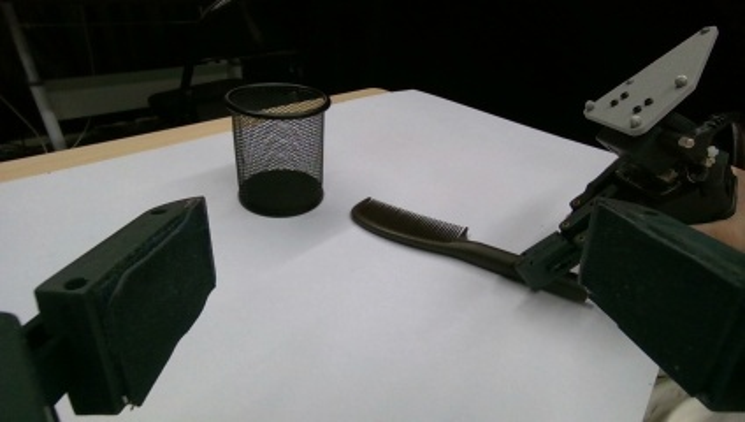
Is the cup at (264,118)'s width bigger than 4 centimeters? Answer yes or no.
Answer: yes
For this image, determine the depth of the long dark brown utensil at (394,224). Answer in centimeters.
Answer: 34.7 centimeters
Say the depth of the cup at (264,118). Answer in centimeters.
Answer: 29.6 centimeters
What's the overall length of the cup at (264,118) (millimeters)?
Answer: 124 millimeters
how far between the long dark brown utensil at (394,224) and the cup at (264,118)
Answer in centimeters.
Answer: 14.3 centimeters
